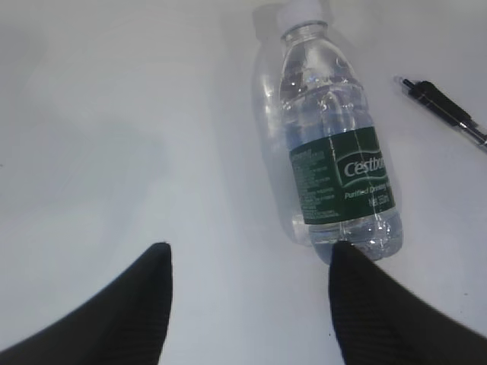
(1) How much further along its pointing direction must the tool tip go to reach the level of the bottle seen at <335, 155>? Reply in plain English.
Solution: The fingertips would come level with the bottle seen at <335, 155> after a forward move of 11.8 cm.
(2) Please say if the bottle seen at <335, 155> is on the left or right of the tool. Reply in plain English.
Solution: To bring the tool in line with the bottle seen at <335, 155>, nudge it right.
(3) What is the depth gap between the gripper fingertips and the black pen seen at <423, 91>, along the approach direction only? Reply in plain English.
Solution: The gripper's remaining advance to be level with the black pen seen at <423, 91> is 18.5 cm.
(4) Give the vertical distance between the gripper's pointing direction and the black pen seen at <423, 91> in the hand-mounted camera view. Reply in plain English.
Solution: Aligning the fingers with the black pen seen at <423, 91>, as seen in the wrist camera, takes a vertical move of 2.6 cm up.
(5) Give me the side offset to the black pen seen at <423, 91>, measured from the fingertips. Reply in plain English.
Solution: The lateral offset of the black pen seen at <423, 91> from the gripper fingertips is 13.1 cm to the right.
